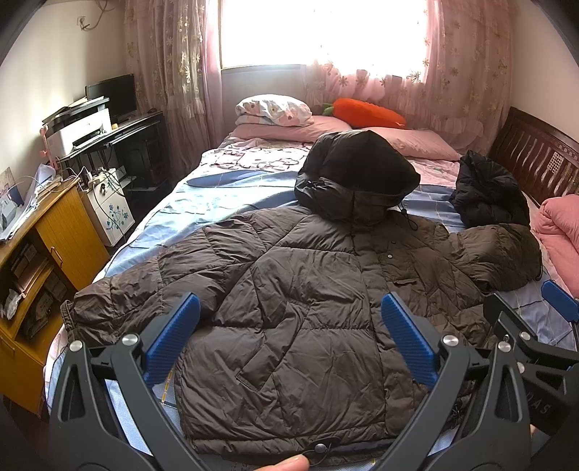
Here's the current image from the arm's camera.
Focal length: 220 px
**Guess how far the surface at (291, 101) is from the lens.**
Approximately 110 centimeters.

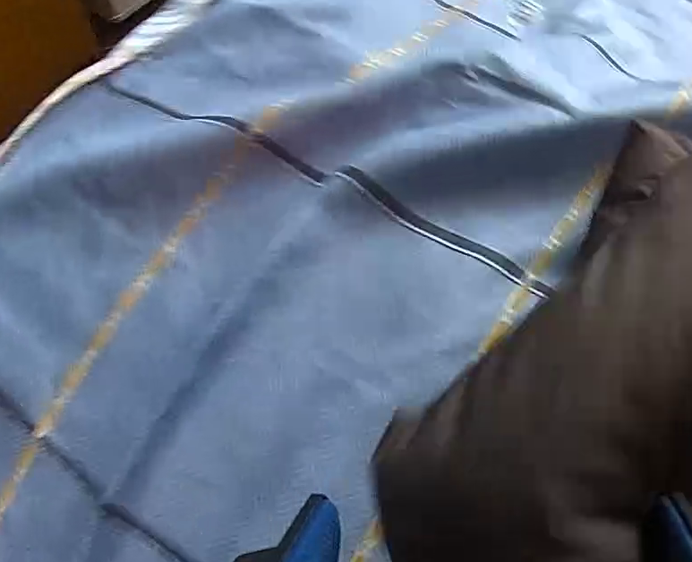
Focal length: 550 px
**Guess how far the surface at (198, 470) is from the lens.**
Approximately 20 centimeters.

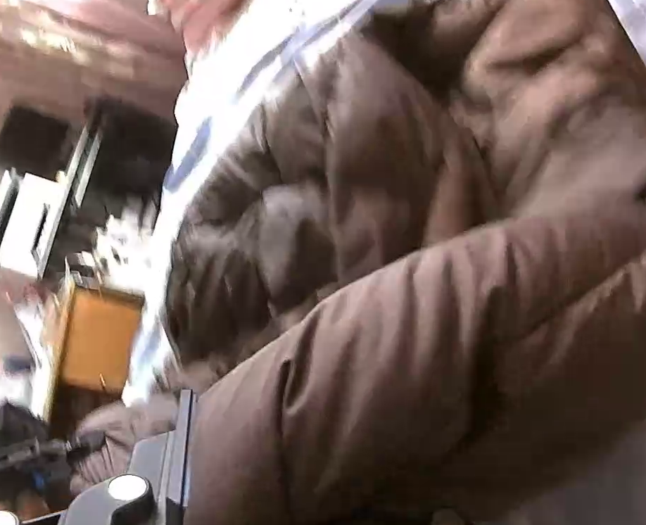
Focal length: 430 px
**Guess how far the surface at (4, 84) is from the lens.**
Approximately 150 centimeters.

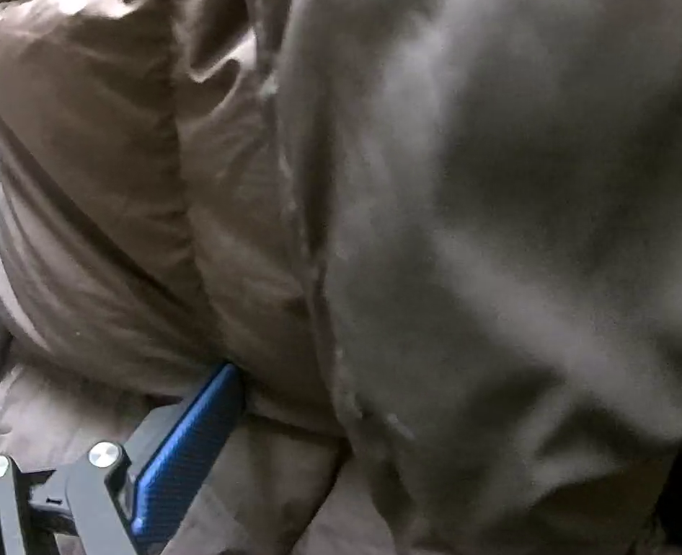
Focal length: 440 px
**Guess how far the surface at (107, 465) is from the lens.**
Approximately 8 centimeters.

